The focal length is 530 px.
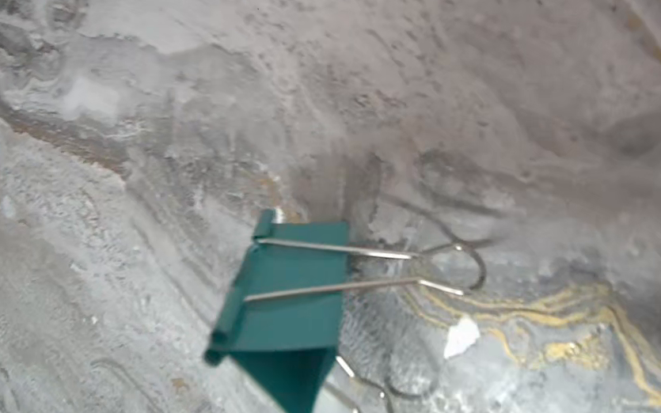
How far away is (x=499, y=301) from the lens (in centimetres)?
13.1

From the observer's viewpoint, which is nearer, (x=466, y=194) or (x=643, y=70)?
(x=643, y=70)

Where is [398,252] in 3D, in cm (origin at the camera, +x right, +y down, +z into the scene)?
(1.7, 1.0, 13.1)

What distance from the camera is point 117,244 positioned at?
8.45 inches

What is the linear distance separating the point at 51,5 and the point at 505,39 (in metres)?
0.183

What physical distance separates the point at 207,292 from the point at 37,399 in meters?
0.134

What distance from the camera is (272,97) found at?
15.9 centimetres

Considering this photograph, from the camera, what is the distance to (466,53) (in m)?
0.123

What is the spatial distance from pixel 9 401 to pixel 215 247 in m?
0.173

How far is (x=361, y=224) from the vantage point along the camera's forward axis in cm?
14.9

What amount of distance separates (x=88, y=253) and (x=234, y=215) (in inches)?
3.34

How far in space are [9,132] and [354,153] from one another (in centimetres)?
18.0

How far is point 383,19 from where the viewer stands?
0.134 m

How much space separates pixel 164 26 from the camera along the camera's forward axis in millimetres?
180

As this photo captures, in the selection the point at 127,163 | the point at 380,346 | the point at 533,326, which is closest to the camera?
the point at 533,326

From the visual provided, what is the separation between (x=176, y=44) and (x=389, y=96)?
8.2 centimetres

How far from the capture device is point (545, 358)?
12.7 cm

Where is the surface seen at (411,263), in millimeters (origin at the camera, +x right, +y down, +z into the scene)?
(22, 14, 143)

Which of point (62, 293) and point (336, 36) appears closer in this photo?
point (336, 36)

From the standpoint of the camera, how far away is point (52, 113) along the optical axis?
8.88 inches

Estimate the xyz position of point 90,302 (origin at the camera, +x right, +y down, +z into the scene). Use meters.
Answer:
(-0.098, 0.036, 0.231)

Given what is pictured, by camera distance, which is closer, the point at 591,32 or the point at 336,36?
the point at 591,32

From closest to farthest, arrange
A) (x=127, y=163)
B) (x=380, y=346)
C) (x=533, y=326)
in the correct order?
(x=533, y=326) < (x=380, y=346) < (x=127, y=163)
